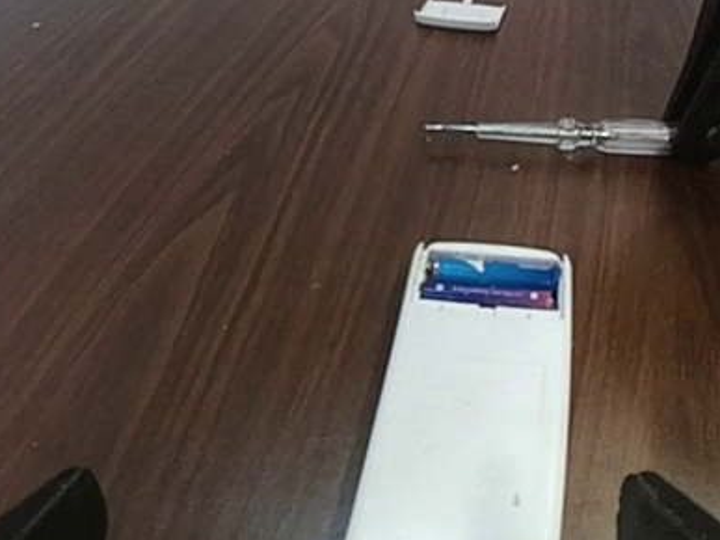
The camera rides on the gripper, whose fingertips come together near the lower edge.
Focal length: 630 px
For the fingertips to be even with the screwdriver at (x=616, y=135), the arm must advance 177 millimeters.
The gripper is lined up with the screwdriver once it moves 110 millimeters to the right and 5 millimeters up.
